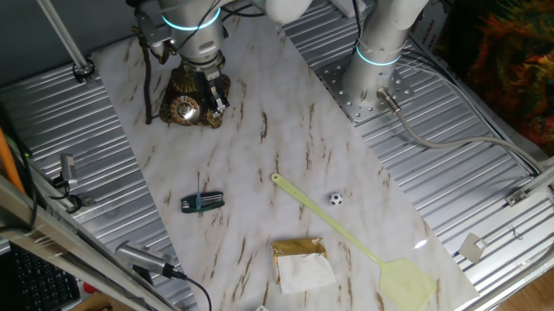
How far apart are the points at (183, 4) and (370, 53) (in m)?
0.590
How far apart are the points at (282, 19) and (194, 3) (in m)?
0.141
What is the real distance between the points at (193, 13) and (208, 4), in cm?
2.8
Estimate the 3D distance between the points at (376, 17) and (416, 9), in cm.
9.3
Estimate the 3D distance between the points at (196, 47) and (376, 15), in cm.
49.0
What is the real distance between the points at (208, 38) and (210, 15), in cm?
4.5
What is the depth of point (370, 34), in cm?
102.0
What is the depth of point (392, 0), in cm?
89.2
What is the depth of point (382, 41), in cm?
101.3
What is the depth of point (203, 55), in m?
0.735
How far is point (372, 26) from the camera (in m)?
1.000
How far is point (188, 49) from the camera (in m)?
0.719
